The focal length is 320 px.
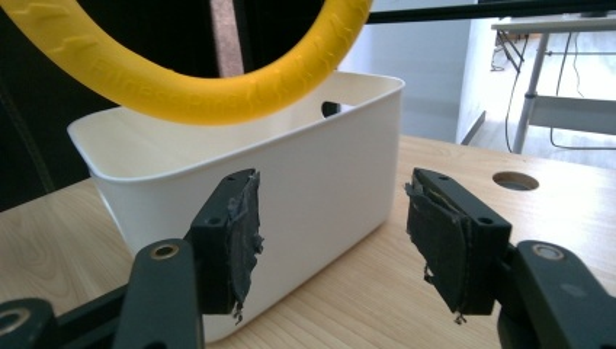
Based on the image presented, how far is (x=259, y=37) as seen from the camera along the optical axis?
1.440 meters

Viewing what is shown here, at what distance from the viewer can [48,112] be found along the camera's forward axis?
1045mm

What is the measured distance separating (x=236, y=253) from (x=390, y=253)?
0.825 ft

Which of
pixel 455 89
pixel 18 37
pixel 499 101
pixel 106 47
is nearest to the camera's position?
pixel 106 47

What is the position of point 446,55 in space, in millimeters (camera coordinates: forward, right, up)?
(1494, 662, 561)

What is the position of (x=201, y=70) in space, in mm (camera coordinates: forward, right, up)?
(1417, -478, 466)

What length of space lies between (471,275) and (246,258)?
5.7cm

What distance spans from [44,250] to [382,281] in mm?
372

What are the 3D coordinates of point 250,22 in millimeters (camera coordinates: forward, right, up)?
(1430, -258, 689)

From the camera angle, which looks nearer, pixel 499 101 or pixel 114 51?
pixel 114 51

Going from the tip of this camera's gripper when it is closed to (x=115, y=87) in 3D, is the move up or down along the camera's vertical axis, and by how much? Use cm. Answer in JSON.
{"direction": "up", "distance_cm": 6.7}

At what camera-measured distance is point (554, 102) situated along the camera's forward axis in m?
1.322

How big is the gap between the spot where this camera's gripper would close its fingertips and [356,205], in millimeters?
179

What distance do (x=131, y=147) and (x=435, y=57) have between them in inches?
61.08

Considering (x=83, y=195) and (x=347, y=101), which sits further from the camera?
(x=83, y=195)

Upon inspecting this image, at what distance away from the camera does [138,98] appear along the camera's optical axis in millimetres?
229

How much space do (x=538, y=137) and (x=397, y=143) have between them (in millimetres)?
2027

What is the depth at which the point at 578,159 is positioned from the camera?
160.8cm

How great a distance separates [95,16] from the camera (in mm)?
1058

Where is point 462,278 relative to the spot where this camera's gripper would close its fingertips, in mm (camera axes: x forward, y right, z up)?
(-37, 28, -18)

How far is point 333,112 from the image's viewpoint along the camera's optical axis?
1.248ft

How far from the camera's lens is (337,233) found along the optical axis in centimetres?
28.1

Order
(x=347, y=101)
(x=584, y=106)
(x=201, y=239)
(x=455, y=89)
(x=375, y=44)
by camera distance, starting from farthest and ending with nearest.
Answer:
(x=375, y=44) → (x=455, y=89) → (x=584, y=106) → (x=347, y=101) → (x=201, y=239)

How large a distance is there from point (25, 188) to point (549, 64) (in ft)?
10.280

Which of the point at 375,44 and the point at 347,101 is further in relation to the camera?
the point at 375,44

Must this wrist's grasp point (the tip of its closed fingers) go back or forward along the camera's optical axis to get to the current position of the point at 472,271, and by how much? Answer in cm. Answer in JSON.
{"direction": "back", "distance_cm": 3.8}

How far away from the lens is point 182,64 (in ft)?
4.380
